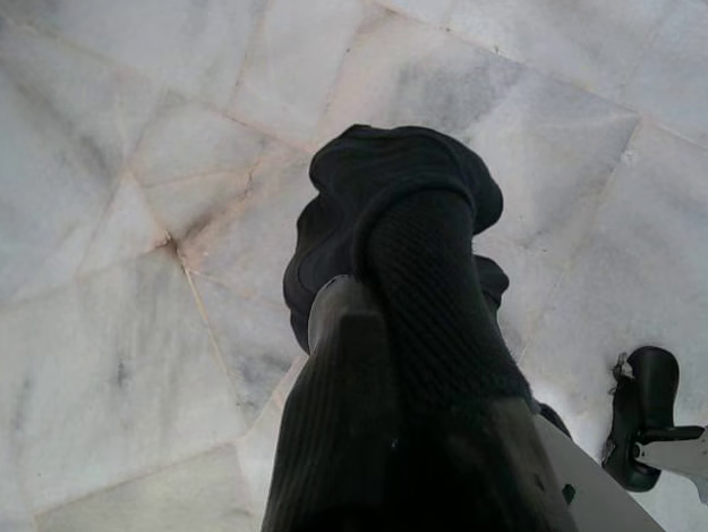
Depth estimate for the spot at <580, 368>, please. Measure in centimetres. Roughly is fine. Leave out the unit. 63
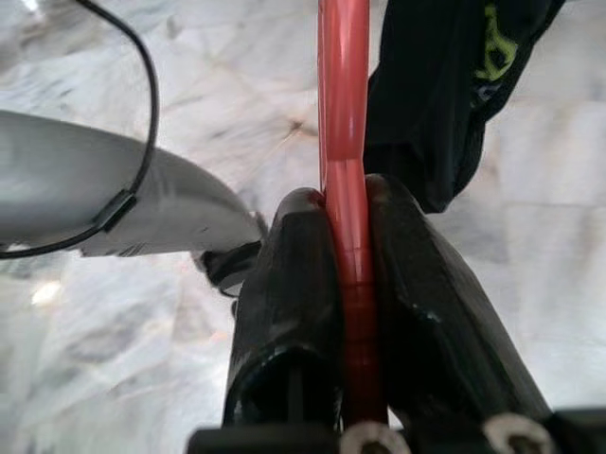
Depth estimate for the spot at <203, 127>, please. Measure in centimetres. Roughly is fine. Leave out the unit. 93
